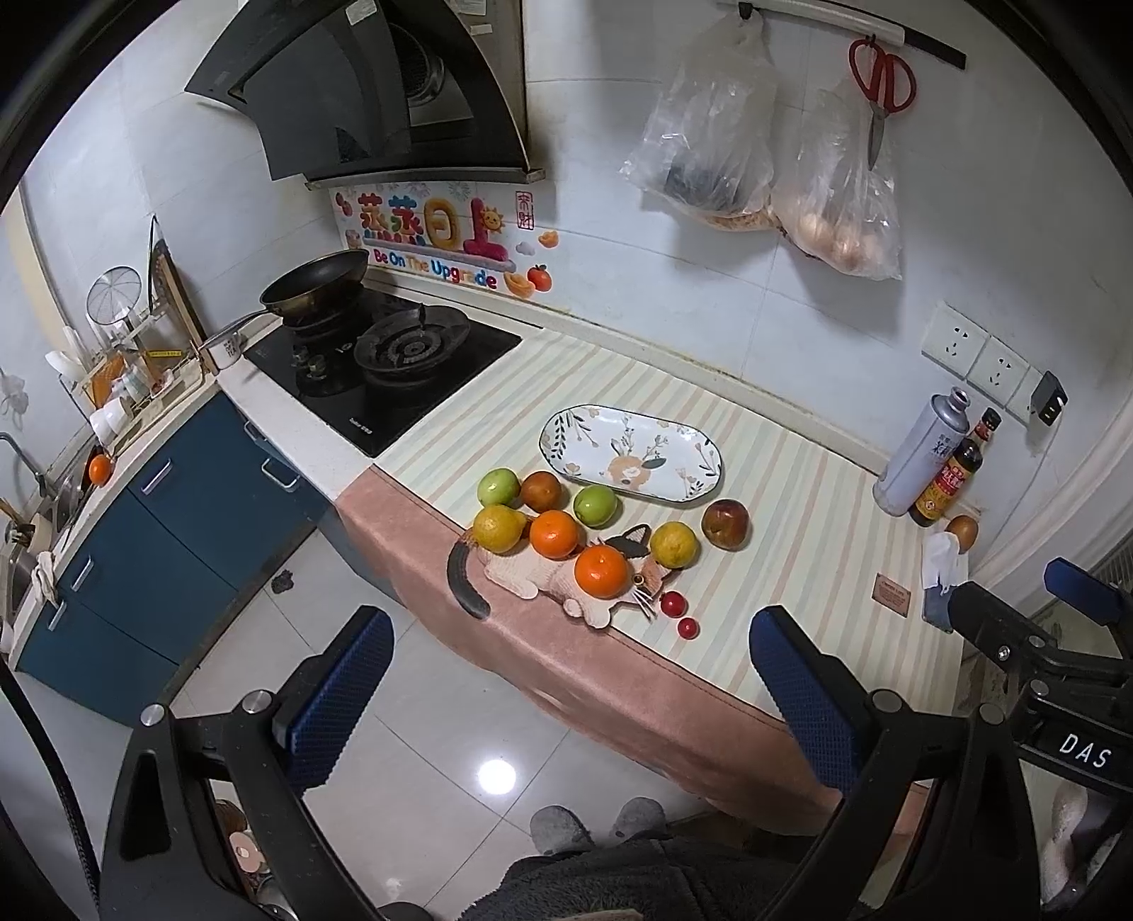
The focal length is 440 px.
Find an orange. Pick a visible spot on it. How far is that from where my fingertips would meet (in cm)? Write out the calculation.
Where the fingertips would meet: pixel (569, 595), depth ≈ 13.1 cm
Orange: pixel (602, 570), depth ≈ 51.0 cm
Forward = object depth − fingertip depth = 51.0 − 13.1 = 37.9 cm
Right of the fingertips ≈ 3.9 cm
Down from the fingertips ≈ 7.0 cm
Total distance = √(forward² + right² + down²) = √(37.9² + 3.9² + 7.0²) = 38.7 cm
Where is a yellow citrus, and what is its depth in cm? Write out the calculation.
Pixel: (673, 543)
Edges: (664, 567), (685, 525)
Size in the image = √((685 − 664)² + (567 − 525)²) = 47 px
Physical size ≈ 5.9 cm
Depth = focal length × physical size ÷ size in the image = 440 × 5.9 ÷ 47 = 55.2 cm
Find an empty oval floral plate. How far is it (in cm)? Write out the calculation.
Pixel: (629, 453)
Edges: (540, 432), (724, 476)
Size in the image = √((724 − 540)² + (476 − 432)²) = 189 px
Physical size ≈ 28.9 cm
Depth = focal length × physical size ÷ size in the image = 440 × 28.9 ÷ 189 = 67.3 cm
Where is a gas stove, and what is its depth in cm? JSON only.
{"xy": [382, 353], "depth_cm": 82.8}
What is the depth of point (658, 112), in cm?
37.3
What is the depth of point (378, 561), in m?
0.663
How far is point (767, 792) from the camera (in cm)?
38.2
